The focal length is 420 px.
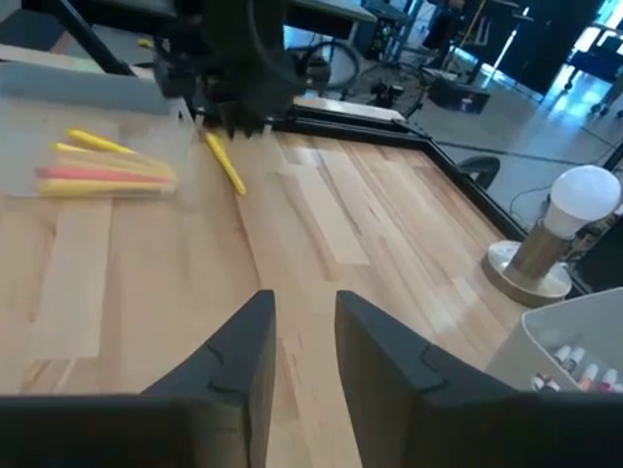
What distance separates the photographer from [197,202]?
463mm

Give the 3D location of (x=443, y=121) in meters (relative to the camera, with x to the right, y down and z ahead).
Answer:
(1.157, -0.999, 3.889)

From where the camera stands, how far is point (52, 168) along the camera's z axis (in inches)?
16.14

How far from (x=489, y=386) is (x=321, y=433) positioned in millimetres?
263

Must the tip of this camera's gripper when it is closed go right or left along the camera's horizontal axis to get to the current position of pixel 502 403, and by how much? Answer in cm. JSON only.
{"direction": "right", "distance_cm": 2.1}

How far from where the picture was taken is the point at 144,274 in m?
0.356

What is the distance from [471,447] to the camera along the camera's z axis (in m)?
0.051

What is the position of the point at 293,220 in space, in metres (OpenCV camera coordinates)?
(-0.022, -0.016, 0.493)

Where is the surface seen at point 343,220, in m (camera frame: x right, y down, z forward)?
(0.037, -0.017, 0.527)

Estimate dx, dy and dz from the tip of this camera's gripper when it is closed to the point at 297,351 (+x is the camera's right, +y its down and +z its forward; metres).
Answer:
(-0.011, 0.077, 0.237)

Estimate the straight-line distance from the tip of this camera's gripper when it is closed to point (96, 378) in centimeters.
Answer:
23.2

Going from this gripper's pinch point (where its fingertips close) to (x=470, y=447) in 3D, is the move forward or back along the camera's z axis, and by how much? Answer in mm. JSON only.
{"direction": "back", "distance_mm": 58}

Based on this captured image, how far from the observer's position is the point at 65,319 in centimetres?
29.8

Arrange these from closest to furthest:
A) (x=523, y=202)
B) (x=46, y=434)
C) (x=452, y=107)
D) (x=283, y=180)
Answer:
1. (x=46, y=434)
2. (x=283, y=180)
3. (x=523, y=202)
4. (x=452, y=107)

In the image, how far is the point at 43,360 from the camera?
26.9cm

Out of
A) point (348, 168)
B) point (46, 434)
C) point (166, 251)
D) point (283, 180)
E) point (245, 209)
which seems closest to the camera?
point (46, 434)

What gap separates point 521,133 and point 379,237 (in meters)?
4.257

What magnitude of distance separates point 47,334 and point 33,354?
17mm

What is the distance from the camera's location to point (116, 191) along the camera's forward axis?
431 millimetres

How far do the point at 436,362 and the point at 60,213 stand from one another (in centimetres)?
40.6

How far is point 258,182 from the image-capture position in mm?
535

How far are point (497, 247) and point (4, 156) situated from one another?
1.900ft

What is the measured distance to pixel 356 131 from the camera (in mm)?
727

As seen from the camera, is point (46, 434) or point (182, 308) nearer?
point (46, 434)

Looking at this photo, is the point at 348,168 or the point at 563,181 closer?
the point at 563,181

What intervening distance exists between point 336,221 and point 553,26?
5.223 metres

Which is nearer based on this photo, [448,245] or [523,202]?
[448,245]
